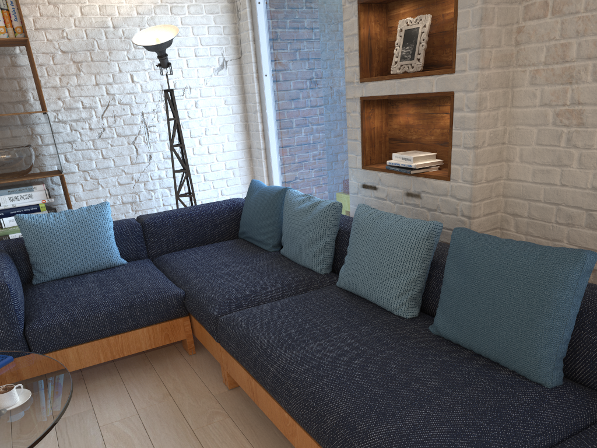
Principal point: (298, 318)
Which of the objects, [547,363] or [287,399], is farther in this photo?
[287,399]

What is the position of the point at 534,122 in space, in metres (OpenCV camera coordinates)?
(0.95, -0.79, 2.05)

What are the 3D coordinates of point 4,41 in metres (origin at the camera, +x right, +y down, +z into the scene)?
(-1.82, -1.71, 3.14)

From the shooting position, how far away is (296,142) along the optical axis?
13.0ft

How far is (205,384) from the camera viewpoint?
2581mm

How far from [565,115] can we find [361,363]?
4.01 ft

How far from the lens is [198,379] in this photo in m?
2.63

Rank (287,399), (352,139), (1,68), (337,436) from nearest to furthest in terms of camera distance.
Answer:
1. (337,436)
2. (287,399)
3. (352,139)
4. (1,68)

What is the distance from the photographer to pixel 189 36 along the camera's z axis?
13.1 ft

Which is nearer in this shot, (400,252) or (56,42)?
(400,252)

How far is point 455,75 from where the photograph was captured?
6.93 feet

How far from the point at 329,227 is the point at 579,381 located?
4.71 ft

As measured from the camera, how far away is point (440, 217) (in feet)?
7.89

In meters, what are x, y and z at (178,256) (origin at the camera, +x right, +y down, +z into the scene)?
(-0.76, -0.39, 3.24)

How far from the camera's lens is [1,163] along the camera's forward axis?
3329 millimetres

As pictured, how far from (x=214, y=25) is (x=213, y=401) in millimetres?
3175

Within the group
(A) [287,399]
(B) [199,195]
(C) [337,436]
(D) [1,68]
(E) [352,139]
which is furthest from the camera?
(B) [199,195]

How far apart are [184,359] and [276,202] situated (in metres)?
1.10

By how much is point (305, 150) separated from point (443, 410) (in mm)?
2867

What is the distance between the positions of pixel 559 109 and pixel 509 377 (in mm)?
1084

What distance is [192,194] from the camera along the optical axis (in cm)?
396

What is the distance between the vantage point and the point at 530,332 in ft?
5.15

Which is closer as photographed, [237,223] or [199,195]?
[237,223]
